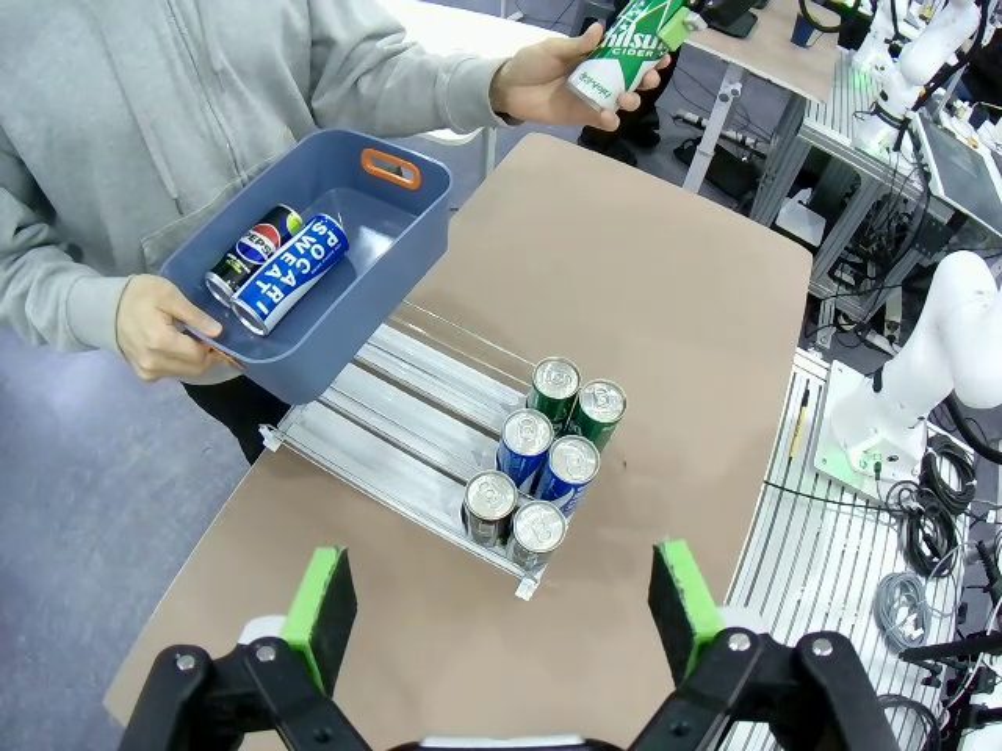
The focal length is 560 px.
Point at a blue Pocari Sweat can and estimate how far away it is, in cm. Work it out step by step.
Location: (572, 462)
Edge pixels: (547, 459), (588, 484)
Apparent size = sqrt((588 - 547)**2 + (484 - 459)**2) = 48 px
Real size ~ 4.8 cm
Distance = focal length * real size / apparent size = 560 * 4.8 / 48 = 56.0 cm
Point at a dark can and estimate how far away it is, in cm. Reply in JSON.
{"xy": [276, 227], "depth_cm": 53.8}
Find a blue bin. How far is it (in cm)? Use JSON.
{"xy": [387, 191], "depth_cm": 60.5}
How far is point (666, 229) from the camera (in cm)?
92.7
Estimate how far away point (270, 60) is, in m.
0.512
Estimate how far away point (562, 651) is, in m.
0.584
